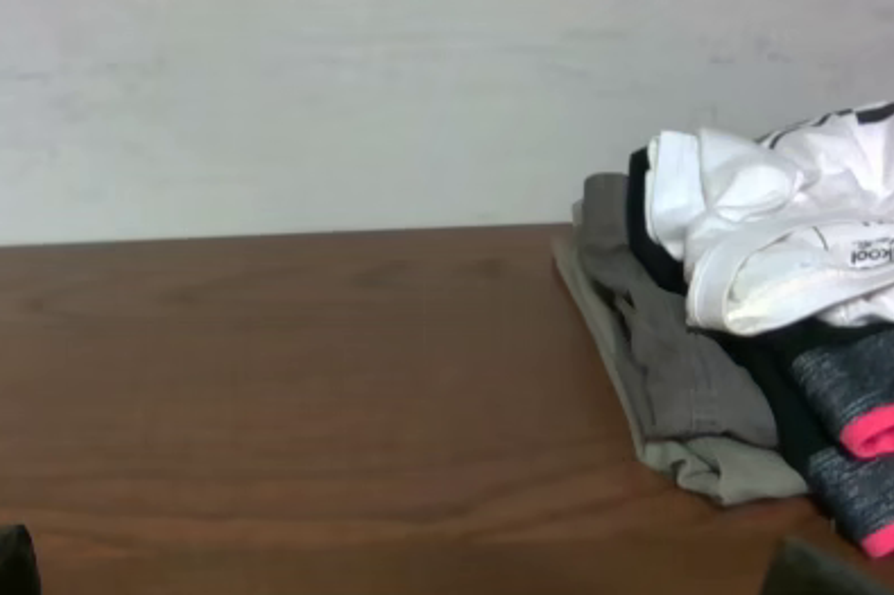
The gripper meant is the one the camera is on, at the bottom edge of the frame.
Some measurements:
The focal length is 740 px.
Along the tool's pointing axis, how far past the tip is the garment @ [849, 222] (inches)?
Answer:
approximately 11.1 inches
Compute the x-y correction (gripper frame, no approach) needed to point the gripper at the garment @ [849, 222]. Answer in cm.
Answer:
right 22.3 centimetres / down 3.4 centimetres
